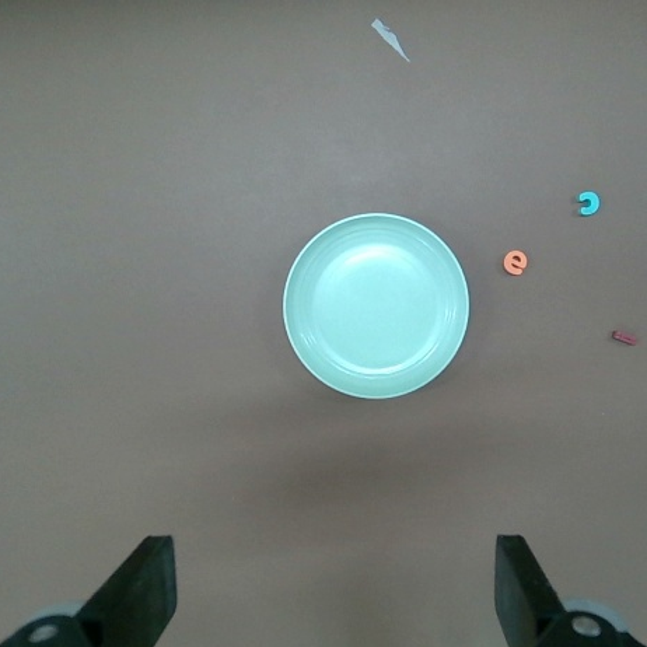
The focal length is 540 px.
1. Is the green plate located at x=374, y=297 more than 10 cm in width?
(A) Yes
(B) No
(A) Yes
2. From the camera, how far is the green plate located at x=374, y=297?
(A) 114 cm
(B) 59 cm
(B) 59 cm
